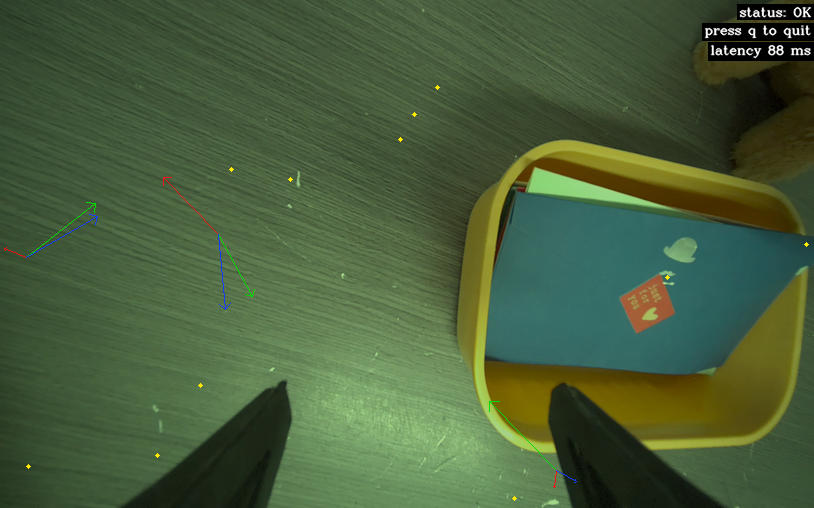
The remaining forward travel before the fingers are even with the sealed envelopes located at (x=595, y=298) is 82 mm.
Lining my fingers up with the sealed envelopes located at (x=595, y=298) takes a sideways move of 114 mm right.
